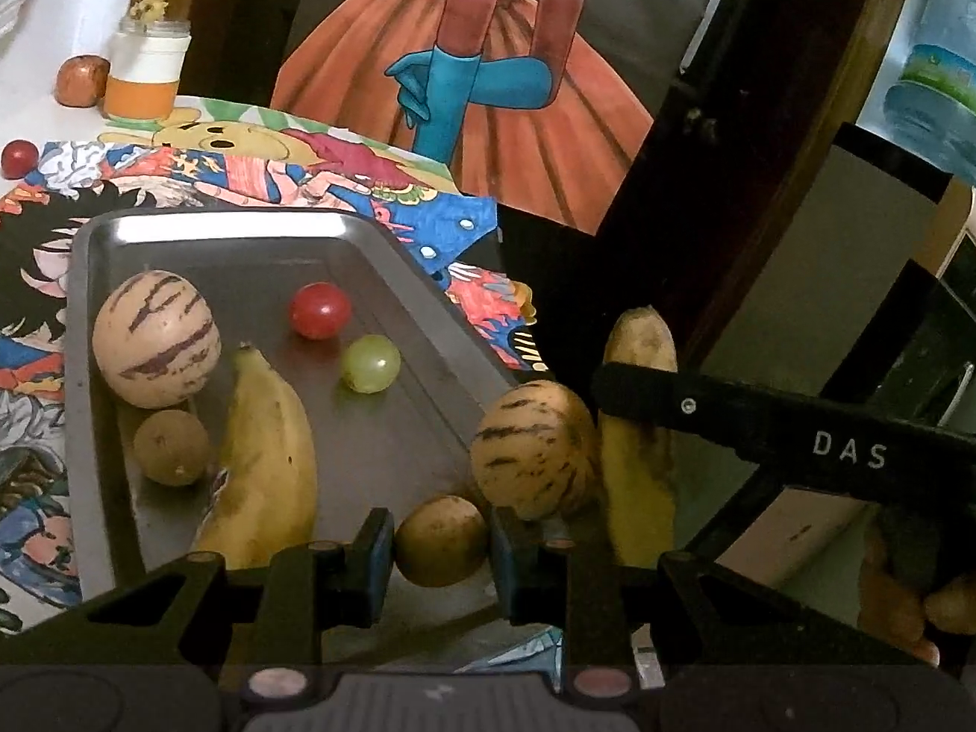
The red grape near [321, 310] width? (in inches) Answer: Approx. 1.2 inches
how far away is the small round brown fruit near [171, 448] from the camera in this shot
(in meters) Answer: Approx. 0.169 meters
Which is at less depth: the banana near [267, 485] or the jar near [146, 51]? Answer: The banana
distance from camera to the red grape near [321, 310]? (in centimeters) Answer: Approx. 26.0 centimeters
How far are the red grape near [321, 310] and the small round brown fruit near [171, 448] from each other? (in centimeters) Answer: Approx. 11.3 centimeters
